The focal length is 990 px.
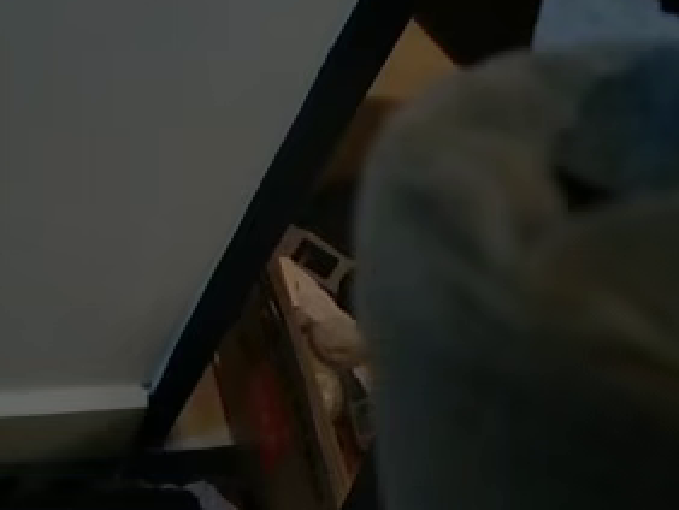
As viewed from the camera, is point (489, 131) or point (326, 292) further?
point (326, 292)

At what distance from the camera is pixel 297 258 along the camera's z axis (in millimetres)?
872

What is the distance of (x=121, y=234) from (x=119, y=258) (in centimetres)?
2.4

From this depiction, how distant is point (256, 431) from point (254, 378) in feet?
0.141

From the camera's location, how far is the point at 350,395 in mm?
814

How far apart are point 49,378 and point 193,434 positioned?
0.172 meters

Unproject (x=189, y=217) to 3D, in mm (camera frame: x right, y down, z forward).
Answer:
(-88, -22, 586)

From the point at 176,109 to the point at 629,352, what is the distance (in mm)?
421

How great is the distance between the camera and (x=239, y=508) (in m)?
0.781

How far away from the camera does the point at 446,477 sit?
0.103 metres

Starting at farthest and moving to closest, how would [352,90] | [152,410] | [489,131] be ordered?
[152,410] → [352,90] → [489,131]

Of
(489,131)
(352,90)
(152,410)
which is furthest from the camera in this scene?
(152,410)

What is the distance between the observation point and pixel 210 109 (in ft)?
1.683

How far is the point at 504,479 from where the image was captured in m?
0.110

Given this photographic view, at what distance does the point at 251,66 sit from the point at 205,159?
0.072 meters

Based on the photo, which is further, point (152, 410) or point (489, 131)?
point (152, 410)

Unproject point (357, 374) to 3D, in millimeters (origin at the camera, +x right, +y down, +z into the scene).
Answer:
(14, 100, 825)

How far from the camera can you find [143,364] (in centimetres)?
71.6

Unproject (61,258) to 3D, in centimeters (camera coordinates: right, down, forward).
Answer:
(-16.0, 0.2, 58.1)

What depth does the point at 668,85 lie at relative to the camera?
0.096 meters

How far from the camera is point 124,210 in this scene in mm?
561

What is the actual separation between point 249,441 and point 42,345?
217 mm
